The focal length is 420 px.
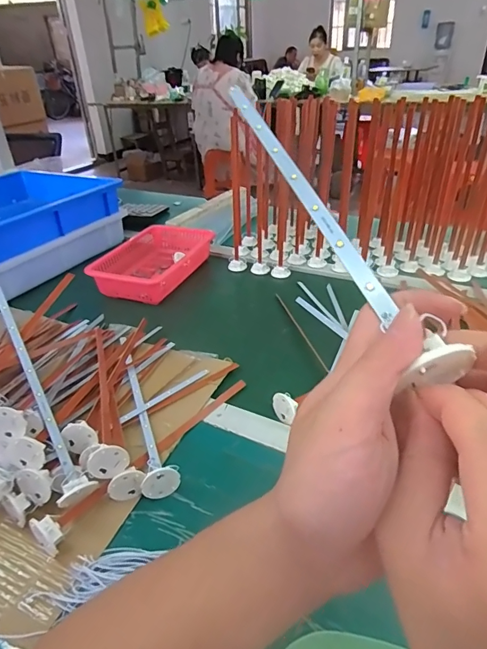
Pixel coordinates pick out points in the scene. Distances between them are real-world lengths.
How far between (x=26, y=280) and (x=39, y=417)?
0.492 metres

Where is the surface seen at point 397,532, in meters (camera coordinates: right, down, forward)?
(0.059, 0.080, 0.166)

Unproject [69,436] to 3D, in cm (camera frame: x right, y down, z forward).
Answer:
(-18.5, 11.8, 44.3)

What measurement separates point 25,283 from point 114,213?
28.7 cm

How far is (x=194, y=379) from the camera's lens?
58.8cm

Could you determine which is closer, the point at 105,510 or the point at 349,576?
the point at 349,576

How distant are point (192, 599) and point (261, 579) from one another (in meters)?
0.042

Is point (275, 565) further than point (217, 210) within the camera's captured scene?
No

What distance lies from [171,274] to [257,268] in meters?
0.189

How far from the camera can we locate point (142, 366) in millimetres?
616

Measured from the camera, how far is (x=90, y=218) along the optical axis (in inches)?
37.79

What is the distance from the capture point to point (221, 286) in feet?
2.813

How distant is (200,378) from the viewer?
1.931 ft

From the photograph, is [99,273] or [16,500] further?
[99,273]

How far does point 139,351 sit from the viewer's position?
0.640 meters

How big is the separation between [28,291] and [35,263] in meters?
0.060

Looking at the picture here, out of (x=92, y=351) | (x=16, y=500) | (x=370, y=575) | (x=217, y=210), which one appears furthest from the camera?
(x=217, y=210)

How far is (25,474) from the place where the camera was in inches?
16.46

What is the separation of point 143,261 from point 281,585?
84.0cm

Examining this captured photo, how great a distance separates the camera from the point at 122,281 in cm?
81.8

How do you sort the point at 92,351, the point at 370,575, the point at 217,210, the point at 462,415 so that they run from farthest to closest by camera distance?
the point at 217,210 → the point at 92,351 → the point at 370,575 → the point at 462,415

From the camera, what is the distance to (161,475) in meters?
0.427

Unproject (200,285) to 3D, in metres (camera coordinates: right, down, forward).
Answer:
(-0.091, -0.083, 0.879)
